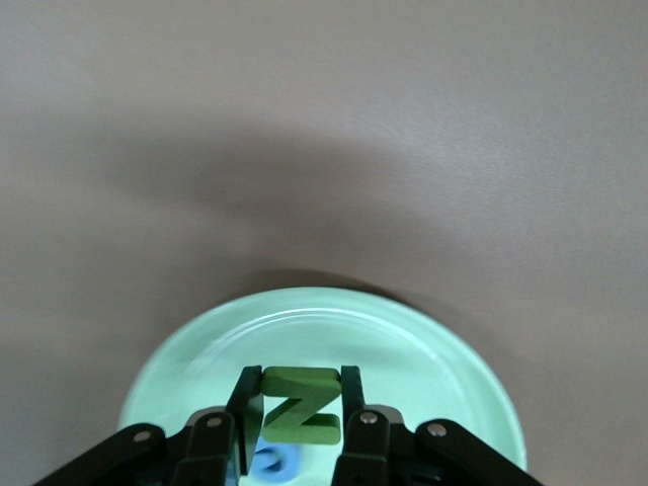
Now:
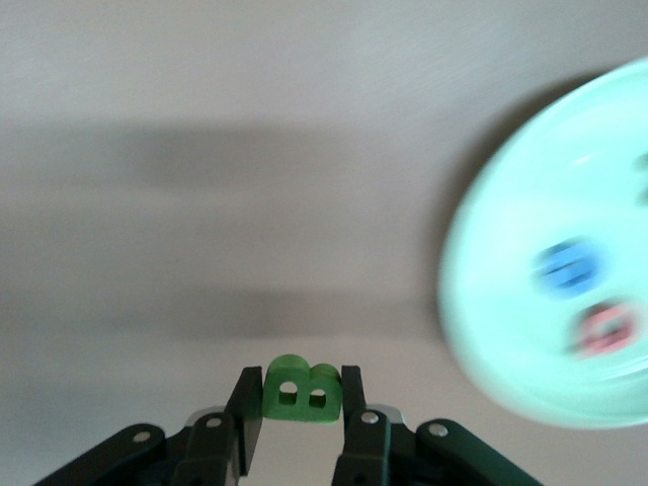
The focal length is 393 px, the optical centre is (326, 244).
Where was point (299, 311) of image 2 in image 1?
[31, 427]
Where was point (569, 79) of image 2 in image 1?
[300, 267]
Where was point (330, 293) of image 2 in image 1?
[63, 416]
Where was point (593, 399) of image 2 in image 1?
out of view
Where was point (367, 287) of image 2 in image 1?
[98, 418]
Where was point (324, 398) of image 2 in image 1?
moved
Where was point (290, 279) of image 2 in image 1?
[24, 395]
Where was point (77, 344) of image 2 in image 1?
out of view
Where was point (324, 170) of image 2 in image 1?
[64, 300]
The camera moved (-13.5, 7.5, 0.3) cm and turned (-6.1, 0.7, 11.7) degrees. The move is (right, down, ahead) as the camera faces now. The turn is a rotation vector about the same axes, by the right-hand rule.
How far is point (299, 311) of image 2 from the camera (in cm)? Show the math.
In image 1: (31, 427)
Lens distortion: small
With the camera's turn undone = (31, 427) rotated by (6.1, -0.7, -11.7) degrees = (76, 433)
Shift in x = 76 - 299 = -223 px
Pixels from centre = 76 - 326 = -250 px
Depth = (focal length * move right - pixels from centre * move ahead) / shift = (393 * (-13.5) - (-250) * 0.3) / (-223) = (-5305.5 - (-75)) / (-223) = -5230.5 / (-223) = 23.5 cm
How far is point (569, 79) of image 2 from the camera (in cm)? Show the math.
In image 1: (300, 267)
Lens distortion: small
With the camera's turn undone = (300, 267) rotated by (6.1, -0.7, -11.7) degrees = (296, 231)
Shift in x = 296 - 569 = -273 px
Pixels from centre = 296 - 326 = -30 px
Depth = (focal length * move right - pixels from centre * move ahead) / shift = (393 * (-13.5) - (-30) * 0.3) / (-273) = (-5305.5 - (-9)) / (-273) = -5296.5 / (-273) = 19.4 cm
